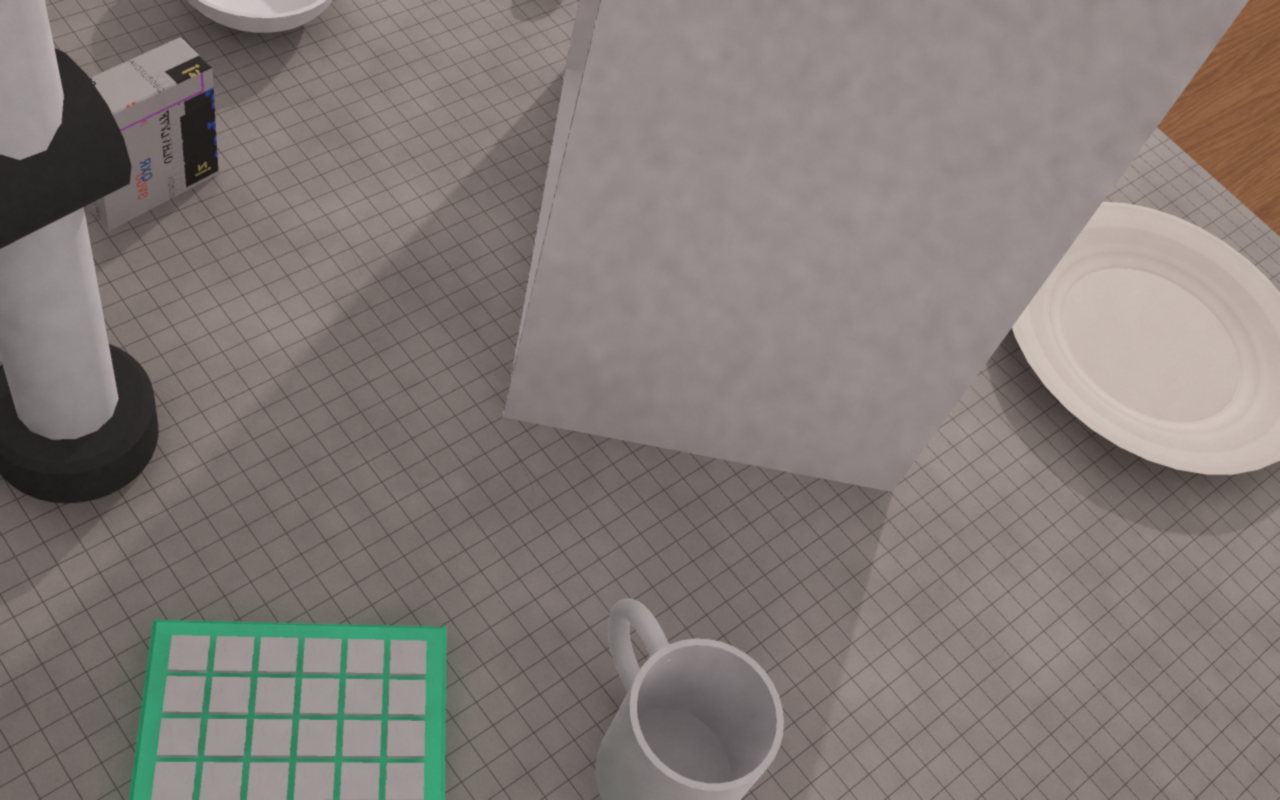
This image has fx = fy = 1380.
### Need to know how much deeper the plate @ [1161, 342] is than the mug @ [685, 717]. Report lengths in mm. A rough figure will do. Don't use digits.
Two hundred one millimetres

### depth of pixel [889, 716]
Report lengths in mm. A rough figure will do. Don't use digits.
Six hundred seventy-eight millimetres

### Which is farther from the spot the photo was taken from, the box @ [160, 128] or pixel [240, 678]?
The box @ [160, 128]

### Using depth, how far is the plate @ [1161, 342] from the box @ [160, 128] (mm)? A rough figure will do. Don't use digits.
Five hundred ninety-five millimetres

